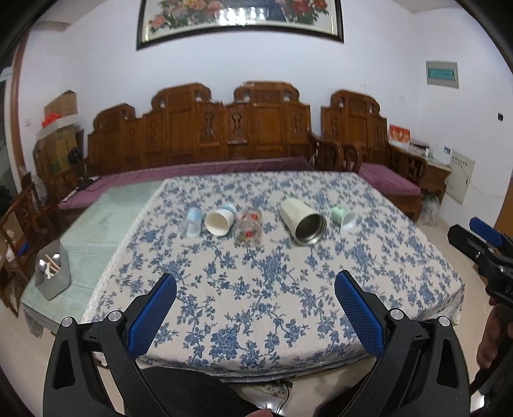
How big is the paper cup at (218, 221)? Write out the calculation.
Real span ≈ 9.4 cm
Endpoints: (212, 234), (227, 204)
Span in pixels = √((227 - 212)² + (234 - 204)²) = 34 px
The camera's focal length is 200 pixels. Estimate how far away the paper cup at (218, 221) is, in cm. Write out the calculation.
Distance from the camera = focal length · real span / span in pixels = 200 · 9.4 / 34 = 55.3 cm
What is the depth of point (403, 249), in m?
0.454
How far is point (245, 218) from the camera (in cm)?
48.9
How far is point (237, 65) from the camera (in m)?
1.233
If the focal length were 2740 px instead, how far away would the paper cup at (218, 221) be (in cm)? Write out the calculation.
Distance from the camera = focal length · real span / span in pixels = 2740 · 9.4 / 34 = 757.5 cm
